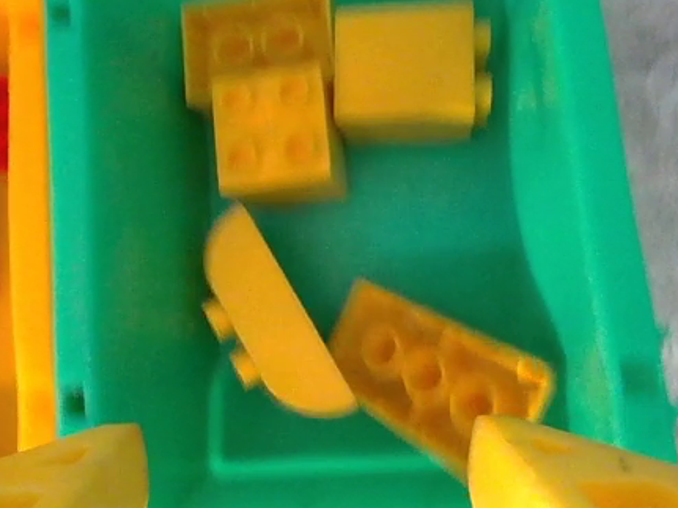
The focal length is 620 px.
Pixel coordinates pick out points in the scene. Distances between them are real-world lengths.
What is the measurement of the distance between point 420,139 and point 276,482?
4.36 inches

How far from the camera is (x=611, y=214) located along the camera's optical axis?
0.381ft

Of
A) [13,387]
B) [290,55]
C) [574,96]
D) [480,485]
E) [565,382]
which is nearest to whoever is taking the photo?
[480,485]

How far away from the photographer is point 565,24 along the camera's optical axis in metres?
0.119

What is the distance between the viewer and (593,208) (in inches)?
4.59

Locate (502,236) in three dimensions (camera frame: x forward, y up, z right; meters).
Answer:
(0.191, 0.006, 0.050)

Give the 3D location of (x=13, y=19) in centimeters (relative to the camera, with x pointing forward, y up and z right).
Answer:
(14.0, 5.7, -7.9)

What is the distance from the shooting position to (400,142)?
195 mm

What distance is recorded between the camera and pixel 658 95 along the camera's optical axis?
189mm

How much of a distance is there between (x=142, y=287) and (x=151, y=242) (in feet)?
0.045

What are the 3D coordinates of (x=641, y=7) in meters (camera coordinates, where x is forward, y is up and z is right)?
(0.191, 0.077, 0.094)

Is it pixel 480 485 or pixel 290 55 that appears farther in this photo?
pixel 290 55

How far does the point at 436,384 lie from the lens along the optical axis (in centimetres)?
16.3

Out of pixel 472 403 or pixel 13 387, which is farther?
pixel 13 387

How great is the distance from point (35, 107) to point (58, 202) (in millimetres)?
24

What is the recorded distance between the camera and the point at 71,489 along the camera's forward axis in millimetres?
69

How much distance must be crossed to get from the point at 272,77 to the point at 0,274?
0.133m

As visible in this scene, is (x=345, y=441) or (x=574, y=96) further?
(x=345, y=441)

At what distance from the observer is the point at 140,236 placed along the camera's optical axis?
6.12 inches

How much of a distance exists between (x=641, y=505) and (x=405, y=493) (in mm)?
99

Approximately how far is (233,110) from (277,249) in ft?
0.173

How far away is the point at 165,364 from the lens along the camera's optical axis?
16.3 cm

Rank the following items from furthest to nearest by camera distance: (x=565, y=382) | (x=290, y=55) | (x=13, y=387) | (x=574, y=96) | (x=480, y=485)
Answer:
(x=13, y=387) → (x=290, y=55) → (x=565, y=382) → (x=574, y=96) → (x=480, y=485)
